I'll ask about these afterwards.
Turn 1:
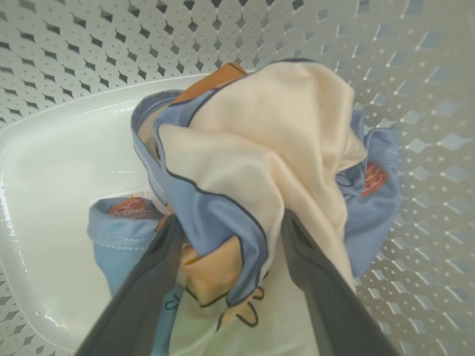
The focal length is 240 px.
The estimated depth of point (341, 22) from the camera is 0.168 m.
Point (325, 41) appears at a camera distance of 0.171 m.
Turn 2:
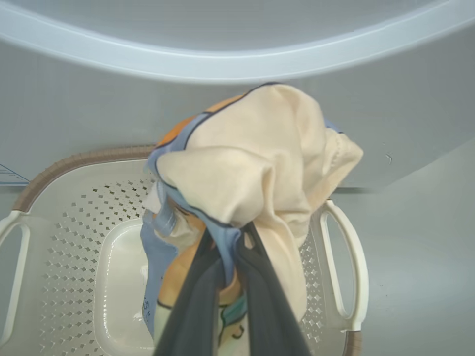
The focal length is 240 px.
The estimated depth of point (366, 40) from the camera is 0.173 m.
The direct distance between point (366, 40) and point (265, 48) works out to 0.070 m.
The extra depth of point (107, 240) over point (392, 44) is 0.118 m.
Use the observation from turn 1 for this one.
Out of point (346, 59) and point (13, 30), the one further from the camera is point (346, 59).
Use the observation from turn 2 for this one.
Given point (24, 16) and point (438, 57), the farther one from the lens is point (438, 57).
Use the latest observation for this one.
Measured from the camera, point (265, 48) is 0.178 m away.
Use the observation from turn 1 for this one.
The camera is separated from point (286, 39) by 0.164 m.
